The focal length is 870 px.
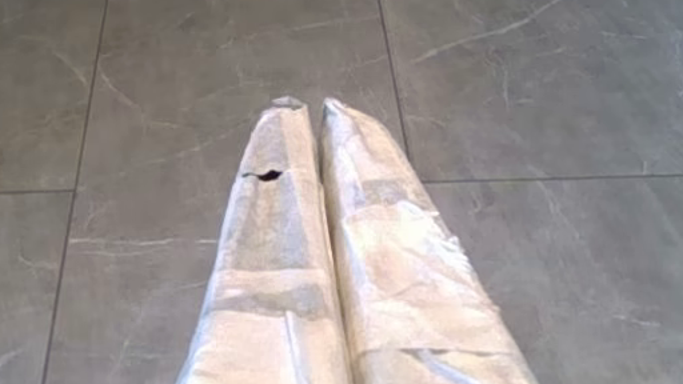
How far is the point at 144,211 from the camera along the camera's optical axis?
0.991 m

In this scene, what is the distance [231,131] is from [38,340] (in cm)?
35.9

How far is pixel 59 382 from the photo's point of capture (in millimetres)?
838

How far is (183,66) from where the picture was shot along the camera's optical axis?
3.829 ft

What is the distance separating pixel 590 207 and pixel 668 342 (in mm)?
181

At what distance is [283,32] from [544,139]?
0.385m

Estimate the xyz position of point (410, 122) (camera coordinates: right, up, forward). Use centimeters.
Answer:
(8.3, 8.7, 111.1)

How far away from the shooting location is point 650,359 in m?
0.906

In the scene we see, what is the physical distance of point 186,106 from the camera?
3.654 feet

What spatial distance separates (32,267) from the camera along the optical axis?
0.928m

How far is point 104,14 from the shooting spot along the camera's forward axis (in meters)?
1.237

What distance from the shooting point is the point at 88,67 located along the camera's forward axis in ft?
3.797

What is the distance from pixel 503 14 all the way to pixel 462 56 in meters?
0.120

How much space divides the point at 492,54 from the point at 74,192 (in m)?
0.591

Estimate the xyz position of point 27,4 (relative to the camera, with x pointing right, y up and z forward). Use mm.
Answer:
(-465, 277, 1244)

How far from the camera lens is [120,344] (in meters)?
0.872

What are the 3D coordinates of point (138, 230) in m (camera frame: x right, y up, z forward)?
(-0.231, -0.044, 0.972)
